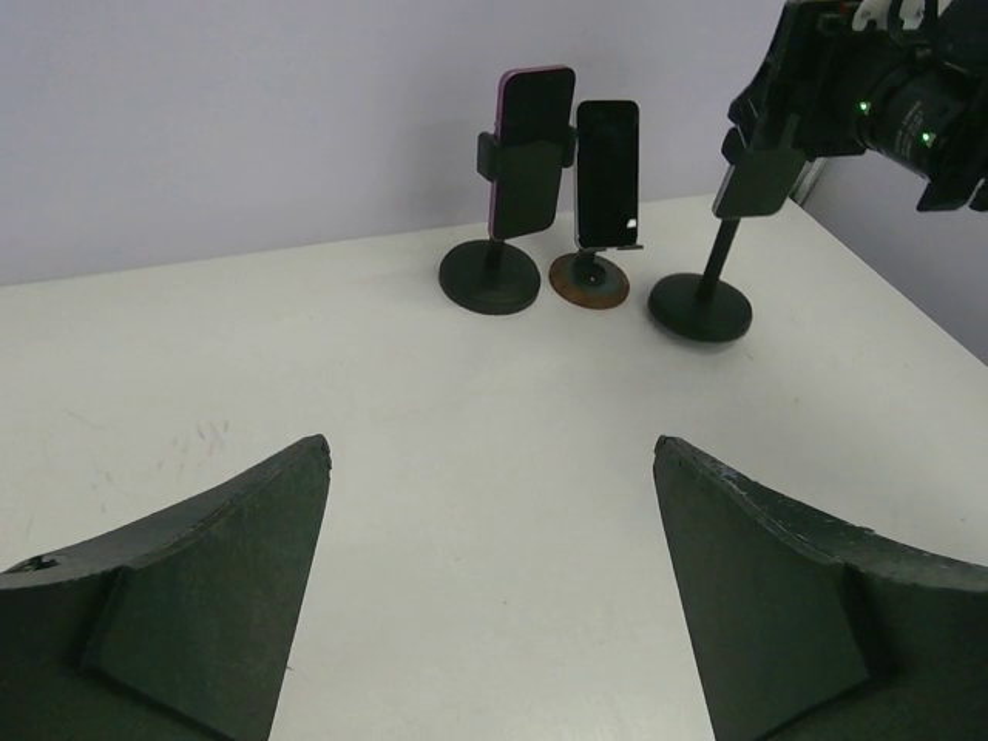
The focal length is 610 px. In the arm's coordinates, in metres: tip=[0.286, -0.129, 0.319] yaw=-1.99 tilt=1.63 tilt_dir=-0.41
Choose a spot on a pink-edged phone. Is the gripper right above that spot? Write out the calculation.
Pink-edged phone: pixel (530, 147)
Spot straight below the gripper: (426, 739)
Gap right in the image ~ 0.044 m
Gap up in the image ~ 0.398 m
Image right, in the arm's axes = (cos(yaw), sin(yaw)) = (cos(-1.99), sin(-1.99)) = (-0.407, -0.913)
Image up, in the arm's axes = (-sin(yaw), cos(yaw)) = (0.913, -0.407)
Move = gap right * image right + gap up * image up = 0.044 * (-0.407, -0.913) + 0.398 * (0.913, -0.407) = (0.345, -0.202) m
Goal = tip + move = (0.286, -0.129) + (0.345, -0.202) = (0.631, -0.331) m
Length of the move = sqrt(0.345**2 + (-0.202)**2) = 0.400 m
Lined up (within 0.02 m)? 0.400 >= 0.02, so no
